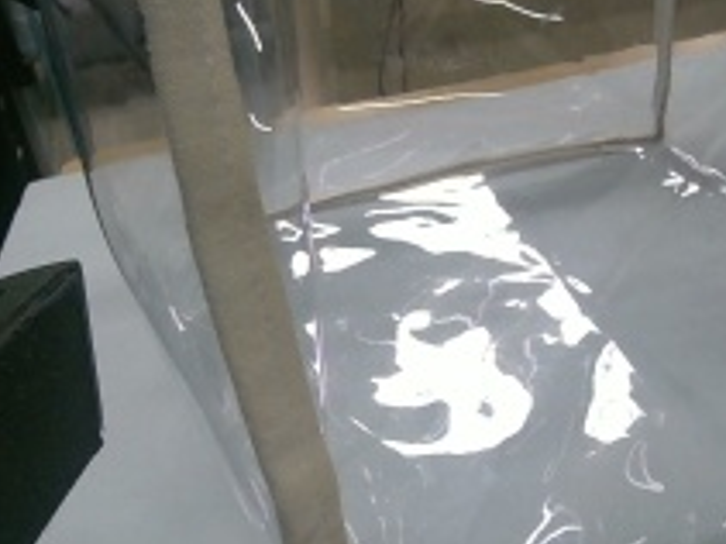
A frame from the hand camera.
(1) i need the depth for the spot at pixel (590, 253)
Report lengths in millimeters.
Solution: 277mm.
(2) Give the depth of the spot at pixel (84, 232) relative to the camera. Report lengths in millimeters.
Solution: 359mm.
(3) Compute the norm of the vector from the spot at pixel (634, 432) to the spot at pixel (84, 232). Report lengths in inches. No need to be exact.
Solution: 11in.
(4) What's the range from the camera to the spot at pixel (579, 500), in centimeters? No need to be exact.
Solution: 18cm.
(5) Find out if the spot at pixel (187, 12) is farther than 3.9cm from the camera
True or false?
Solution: True.
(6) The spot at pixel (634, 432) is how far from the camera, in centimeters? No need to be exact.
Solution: 20cm.
